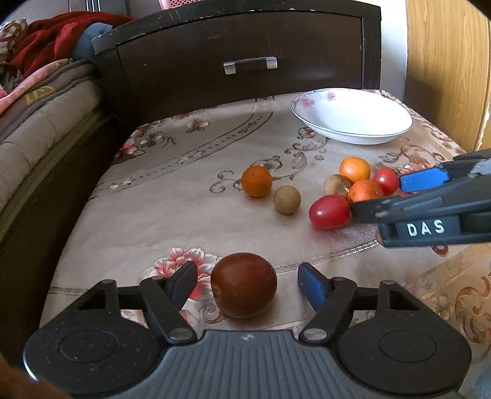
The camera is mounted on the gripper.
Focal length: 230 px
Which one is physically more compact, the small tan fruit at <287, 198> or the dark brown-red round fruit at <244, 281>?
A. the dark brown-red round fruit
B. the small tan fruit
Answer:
B
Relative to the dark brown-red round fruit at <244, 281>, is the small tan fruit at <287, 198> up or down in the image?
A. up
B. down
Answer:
A
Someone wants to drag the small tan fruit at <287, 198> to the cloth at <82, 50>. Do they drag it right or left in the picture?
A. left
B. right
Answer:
A
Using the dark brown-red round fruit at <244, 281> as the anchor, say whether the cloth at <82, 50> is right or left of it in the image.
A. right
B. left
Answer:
B
